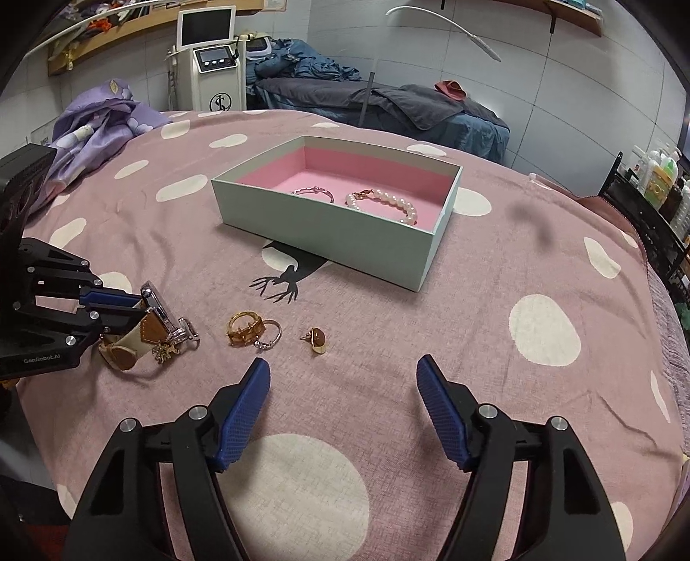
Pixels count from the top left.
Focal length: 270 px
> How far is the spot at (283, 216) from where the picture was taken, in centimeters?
19.4 centimeters
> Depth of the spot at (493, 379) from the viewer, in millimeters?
129 millimeters
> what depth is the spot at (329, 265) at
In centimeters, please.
20.0 centimeters
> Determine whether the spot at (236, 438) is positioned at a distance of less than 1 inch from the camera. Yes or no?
no
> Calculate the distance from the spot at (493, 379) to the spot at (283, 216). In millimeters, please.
184 millimeters
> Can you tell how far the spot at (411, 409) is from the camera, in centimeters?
12.0 centimeters
